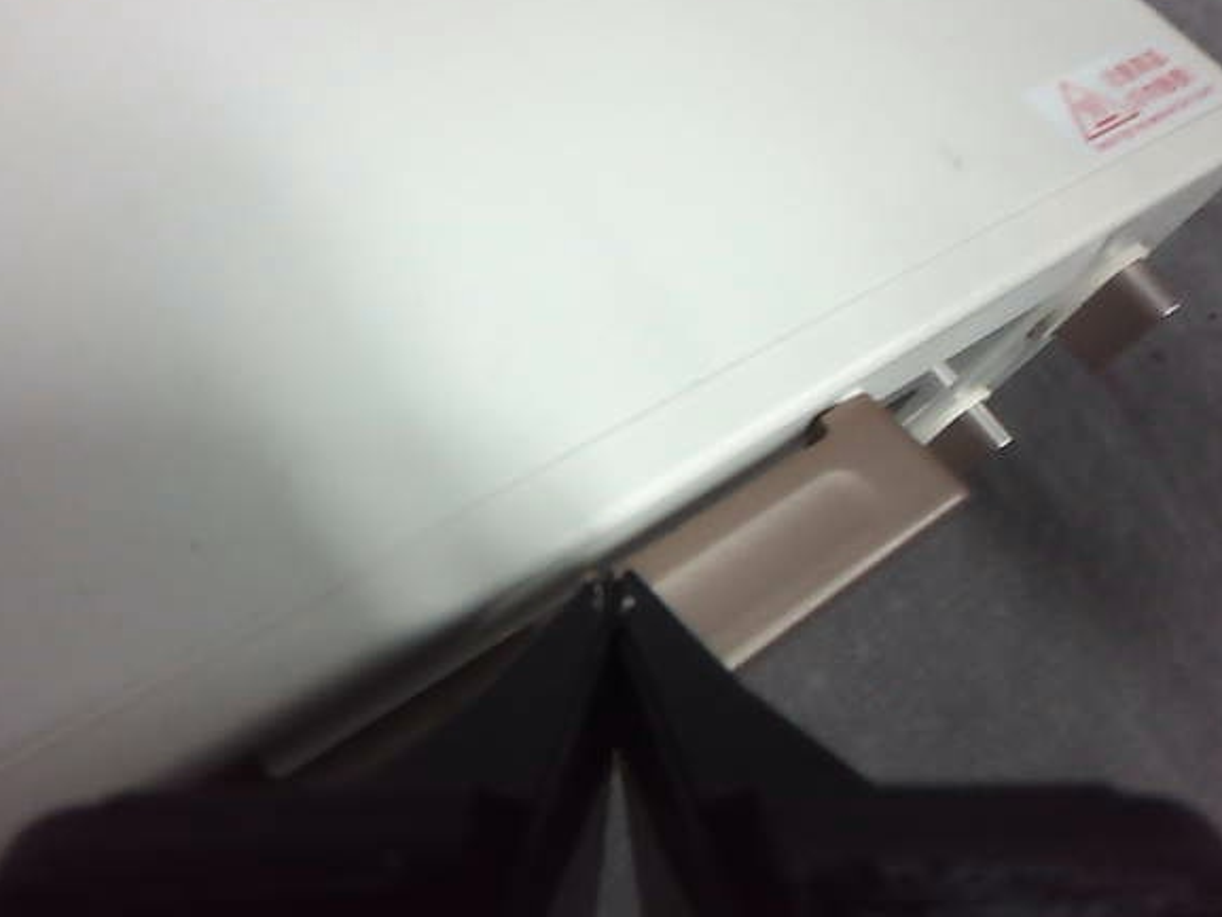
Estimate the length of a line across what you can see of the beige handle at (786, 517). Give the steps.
Real span ≈ 2.4 cm
Edges: (756, 476), (840, 590)
Span in the image = √((840 - 756)² + (590 - 476)²) = 142 px
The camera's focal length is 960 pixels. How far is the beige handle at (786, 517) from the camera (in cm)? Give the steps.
Distance from the camera = focal length × real span / span in the image = 960 × 2.4 / 142 = 16.2 cm
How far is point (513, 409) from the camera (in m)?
0.15
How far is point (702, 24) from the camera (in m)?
0.21
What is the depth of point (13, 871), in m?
0.05
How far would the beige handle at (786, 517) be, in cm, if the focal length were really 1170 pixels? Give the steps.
Distance from the camera = focal length × real span / span in the image = 1170 × 2.4 / 142 = 19.8 cm
